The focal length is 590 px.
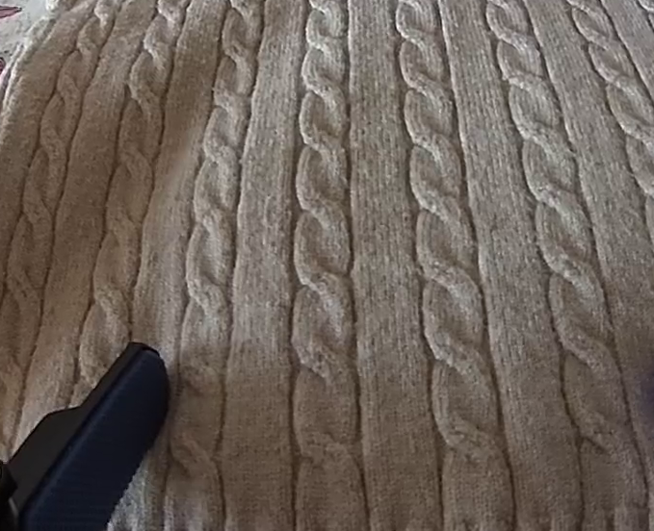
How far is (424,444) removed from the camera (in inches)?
4.07

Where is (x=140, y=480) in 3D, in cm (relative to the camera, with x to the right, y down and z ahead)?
(-3.7, 4.2, 10.7)

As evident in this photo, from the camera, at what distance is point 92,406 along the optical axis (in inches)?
3.58

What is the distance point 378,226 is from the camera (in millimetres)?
127

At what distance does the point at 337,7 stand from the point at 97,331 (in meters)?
0.114

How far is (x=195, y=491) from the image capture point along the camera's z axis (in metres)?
0.105

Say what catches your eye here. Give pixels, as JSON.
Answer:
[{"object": "beige cable-knit sweater", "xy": [420, 135]}]

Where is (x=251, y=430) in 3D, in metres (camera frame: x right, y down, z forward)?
(-0.015, 0.031, 0.109)

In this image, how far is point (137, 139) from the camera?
14.9cm

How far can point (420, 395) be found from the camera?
108mm

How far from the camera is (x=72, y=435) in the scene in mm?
84

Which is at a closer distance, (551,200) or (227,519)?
(227,519)

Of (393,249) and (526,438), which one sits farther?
(393,249)

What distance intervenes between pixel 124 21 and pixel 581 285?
6.02 inches

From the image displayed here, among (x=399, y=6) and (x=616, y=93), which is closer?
(x=616, y=93)

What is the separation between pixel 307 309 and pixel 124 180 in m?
0.061

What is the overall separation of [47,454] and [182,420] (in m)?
0.036

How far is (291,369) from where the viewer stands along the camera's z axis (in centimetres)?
11.4
